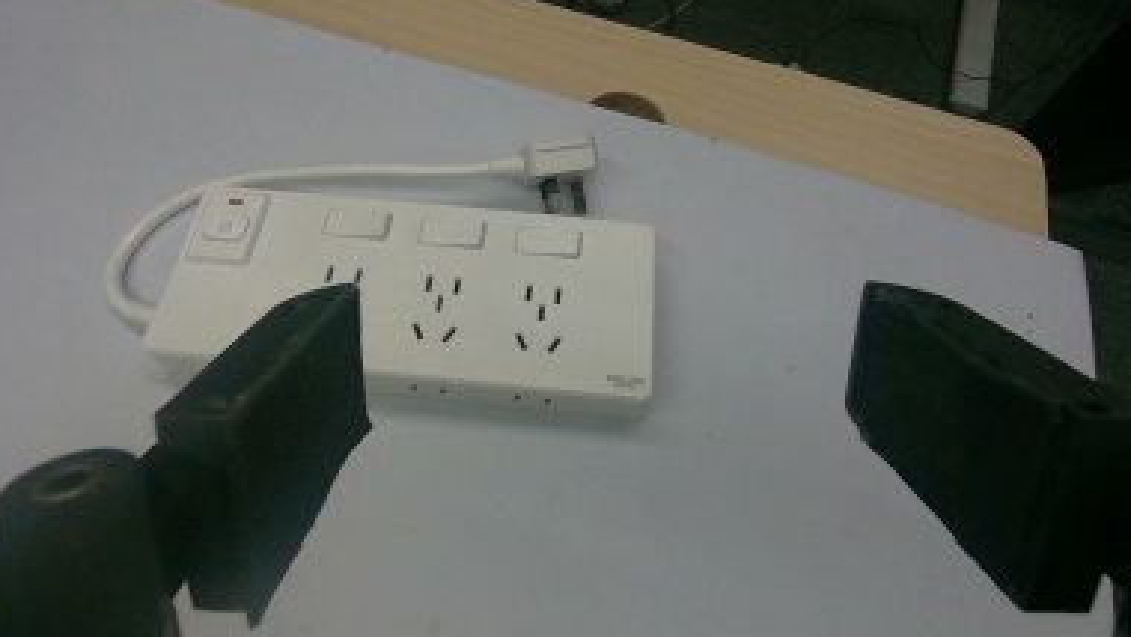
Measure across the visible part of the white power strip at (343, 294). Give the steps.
Physical span ≈ 21.2 cm
Opposite edges: (170, 279), (653, 322)
Span in the image = sqrt((653 - 170)^2 + (322 - 279)^2) = 485 px
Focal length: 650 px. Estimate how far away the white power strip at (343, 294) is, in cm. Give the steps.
Depth = focal length * physical span / span in the image = 650 * 21.2 / 485 = 28.4 cm
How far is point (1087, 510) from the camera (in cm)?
6.4
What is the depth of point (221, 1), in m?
0.44
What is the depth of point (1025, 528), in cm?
6.7
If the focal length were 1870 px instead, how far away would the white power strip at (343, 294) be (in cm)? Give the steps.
Depth = focal length * physical span / span in the image = 1870 * 21.2 / 485 = 81.7 cm
